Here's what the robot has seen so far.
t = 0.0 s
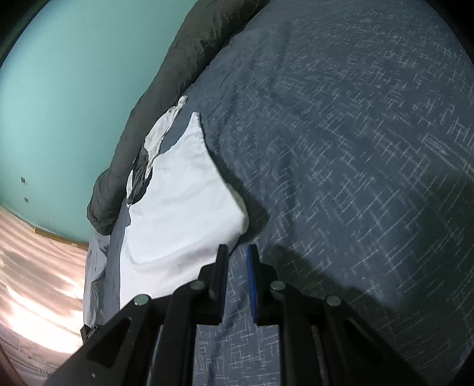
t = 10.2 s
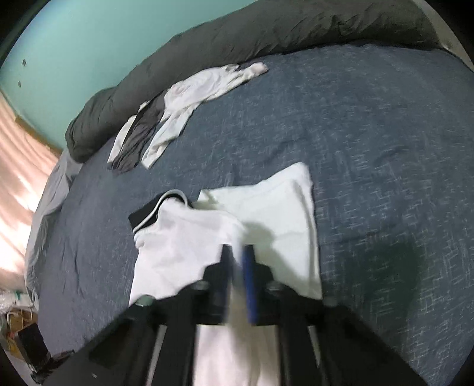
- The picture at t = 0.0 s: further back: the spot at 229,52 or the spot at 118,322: spot at 229,52
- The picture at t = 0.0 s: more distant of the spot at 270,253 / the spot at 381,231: spot at 270,253
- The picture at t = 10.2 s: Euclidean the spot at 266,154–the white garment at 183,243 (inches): 5.8
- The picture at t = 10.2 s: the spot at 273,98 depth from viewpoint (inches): 11.4
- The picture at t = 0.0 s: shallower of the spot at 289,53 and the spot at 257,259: spot at 257,259
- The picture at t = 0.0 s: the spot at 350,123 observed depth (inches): 4.3
